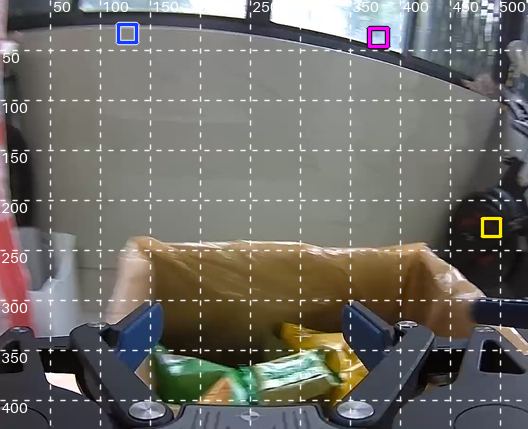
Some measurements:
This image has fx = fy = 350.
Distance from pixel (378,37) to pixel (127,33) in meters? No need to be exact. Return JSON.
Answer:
{"result_m": 1.1}
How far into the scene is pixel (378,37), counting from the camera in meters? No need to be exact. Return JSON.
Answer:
{"result_m": 1.4}
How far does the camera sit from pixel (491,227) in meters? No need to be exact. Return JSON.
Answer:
{"result_m": 1.4}
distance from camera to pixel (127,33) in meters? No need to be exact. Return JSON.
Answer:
{"result_m": 1.0}
